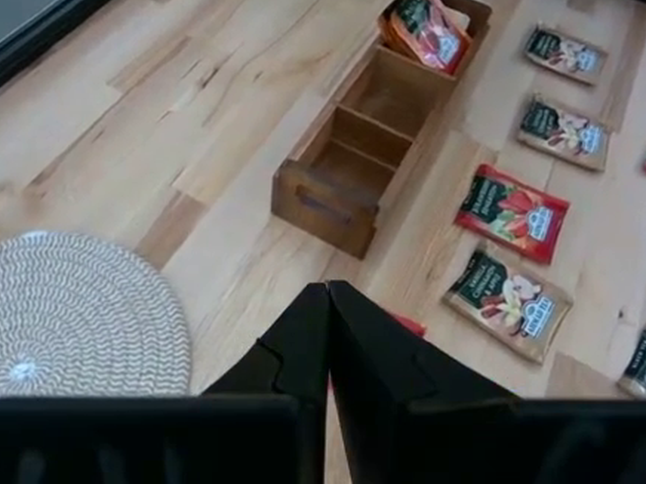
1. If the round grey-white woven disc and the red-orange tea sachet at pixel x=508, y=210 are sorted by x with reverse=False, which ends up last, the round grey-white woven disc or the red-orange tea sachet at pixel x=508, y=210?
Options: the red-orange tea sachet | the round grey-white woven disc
the red-orange tea sachet
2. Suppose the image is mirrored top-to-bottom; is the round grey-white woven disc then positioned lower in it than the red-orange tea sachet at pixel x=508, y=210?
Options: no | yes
no
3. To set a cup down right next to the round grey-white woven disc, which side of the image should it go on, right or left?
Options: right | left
left
